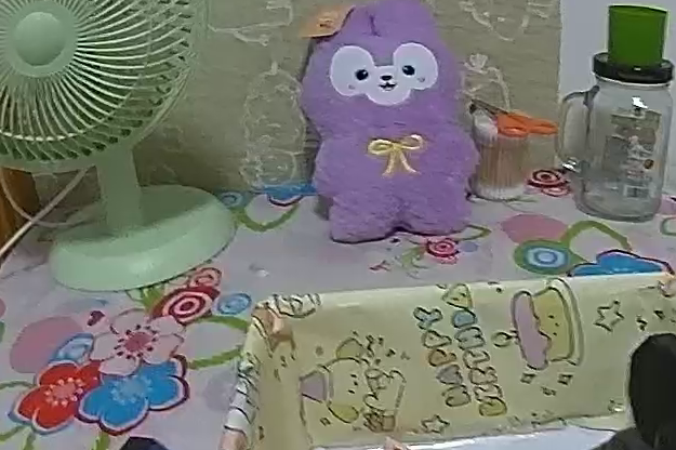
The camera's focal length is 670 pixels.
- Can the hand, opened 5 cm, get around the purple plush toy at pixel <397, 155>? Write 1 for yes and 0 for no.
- 0
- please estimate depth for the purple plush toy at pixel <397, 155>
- approximately 52.6 cm
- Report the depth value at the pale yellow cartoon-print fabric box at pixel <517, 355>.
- approximately 30.5 cm
